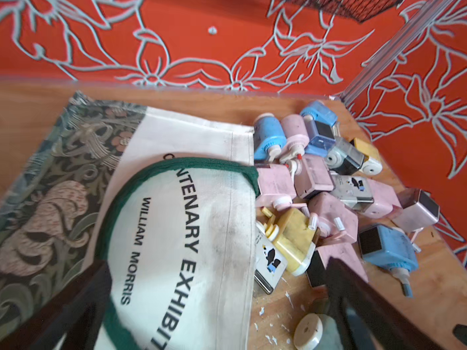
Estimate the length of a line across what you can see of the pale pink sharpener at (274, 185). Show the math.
Physical span ≈ 6.5 cm
Edge pixels: (274, 164), (275, 200)
Apparent span = √((275 - 274)² + (200 - 164)²) = 36 px
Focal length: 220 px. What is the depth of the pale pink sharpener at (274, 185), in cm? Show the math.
Depth = focal length · physical span / apparent span = 220 · 6.5 / 36 = 39.7 cm
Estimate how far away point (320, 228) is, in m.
0.40
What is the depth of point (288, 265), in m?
0.34
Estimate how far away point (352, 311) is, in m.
0.07
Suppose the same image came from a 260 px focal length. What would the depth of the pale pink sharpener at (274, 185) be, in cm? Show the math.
Depth = focal length · physical span / apparent span = 260 · 6.5 / 36 = 46.9 cm
